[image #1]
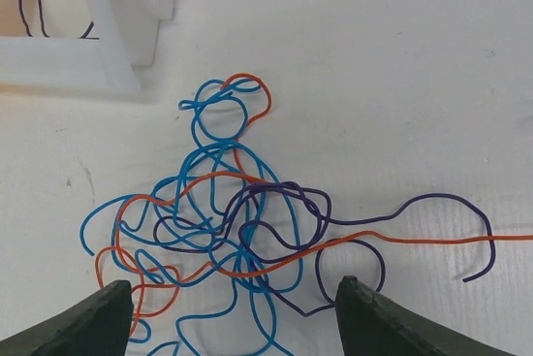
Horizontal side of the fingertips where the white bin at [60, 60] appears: left
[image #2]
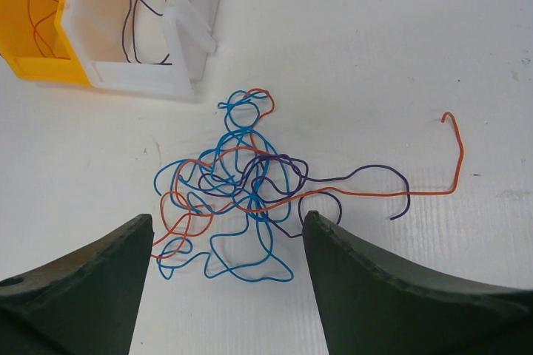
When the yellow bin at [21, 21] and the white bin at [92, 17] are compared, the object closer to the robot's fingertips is the white bin.
